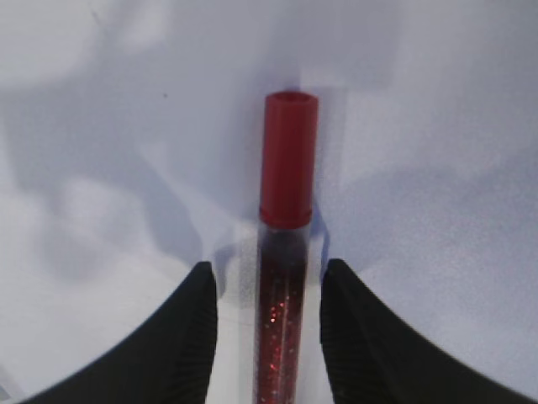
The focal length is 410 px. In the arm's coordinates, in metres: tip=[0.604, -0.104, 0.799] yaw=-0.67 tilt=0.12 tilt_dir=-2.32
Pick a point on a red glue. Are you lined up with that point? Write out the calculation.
Red glue: pixel (284, 278)
Where the gripper would land: (267, 272)
Offset right in the picture ≈ 0.004 m
Offset up in the picture ≈ 0.006 m
Picture right, in the arm's axes = (cos(yaw), sin(yaw)) = (cos(-0.67), sin(-0.67)) = (0.784, -0.621)
Picture up, in the arm's axes = (-sin(yaw), cos(yaw)) = (0.621, 0.784)
Move = offset right × picture right + offset up × picture up = 0.004 × (0.784, -0.621) + 0.006 × (0.621, 0.784) = (0.007, 0.002) m
Goal = tip + move = (0.604, -0.104) + (0.007, 0.002) = (0.611, -0.102) m
Length of the move = √(0.007² + 0.002²) = 0.007 m
Lined up (within 0.02 m)? 0.007 < 0.02, so yes
